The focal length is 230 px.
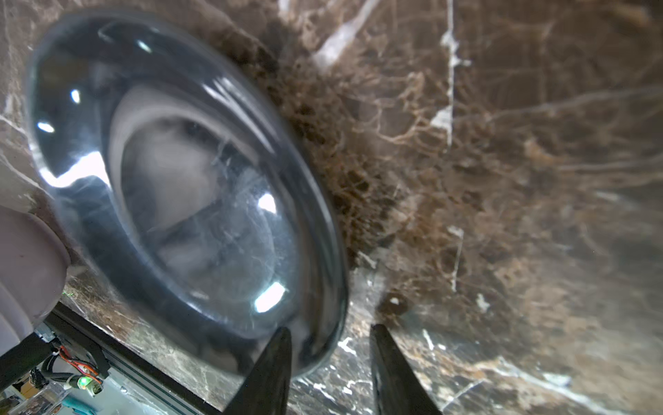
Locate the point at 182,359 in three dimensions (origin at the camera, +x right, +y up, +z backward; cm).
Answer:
(-13.2, -12.7, -20.5)

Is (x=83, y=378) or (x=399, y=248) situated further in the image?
(x=83, y=378)

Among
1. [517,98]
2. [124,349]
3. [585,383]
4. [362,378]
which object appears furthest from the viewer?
[124,349]

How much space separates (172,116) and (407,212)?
9.2cm

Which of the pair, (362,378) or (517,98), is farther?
(362,378)

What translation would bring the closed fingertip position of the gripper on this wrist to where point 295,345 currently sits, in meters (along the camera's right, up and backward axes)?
(-0.017, -0.015, -0.022)

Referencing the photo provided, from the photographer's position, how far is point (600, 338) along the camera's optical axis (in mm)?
70

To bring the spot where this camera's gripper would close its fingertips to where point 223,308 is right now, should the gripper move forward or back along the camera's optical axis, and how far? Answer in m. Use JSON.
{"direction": "forward", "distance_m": 0.037}

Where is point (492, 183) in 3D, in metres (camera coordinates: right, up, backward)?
(0.043, 0.006, -0.063)

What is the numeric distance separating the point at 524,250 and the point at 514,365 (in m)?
0.046

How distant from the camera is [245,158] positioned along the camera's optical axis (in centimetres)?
8.3

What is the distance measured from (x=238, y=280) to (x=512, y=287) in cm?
11.2

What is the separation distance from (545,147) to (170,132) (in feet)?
0.397

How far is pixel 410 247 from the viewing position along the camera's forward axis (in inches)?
3.13

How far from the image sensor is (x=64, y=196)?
13.9 centimetres

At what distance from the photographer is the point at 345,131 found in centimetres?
7.1

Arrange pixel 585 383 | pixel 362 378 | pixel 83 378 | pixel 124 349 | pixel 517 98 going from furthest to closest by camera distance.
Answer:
pixel 83 378
pixel 124 349
pixel 362 378
pixel 585 383
pixel 517 98

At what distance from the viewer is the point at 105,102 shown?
3.80 inches

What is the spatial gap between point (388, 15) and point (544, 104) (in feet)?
0.134

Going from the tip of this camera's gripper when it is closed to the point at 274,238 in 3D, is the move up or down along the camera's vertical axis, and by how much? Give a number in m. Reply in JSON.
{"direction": "up", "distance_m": 0.038}

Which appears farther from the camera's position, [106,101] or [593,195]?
[106,101]

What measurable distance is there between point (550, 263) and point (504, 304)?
0.019 meters

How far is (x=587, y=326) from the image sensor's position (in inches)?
2.74

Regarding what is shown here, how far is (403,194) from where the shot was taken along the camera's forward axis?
0.073 meters

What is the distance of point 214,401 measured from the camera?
22.1 centimetres

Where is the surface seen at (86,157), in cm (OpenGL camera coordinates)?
(-12.5, 2.3, -11.7)

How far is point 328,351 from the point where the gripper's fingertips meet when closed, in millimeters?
23
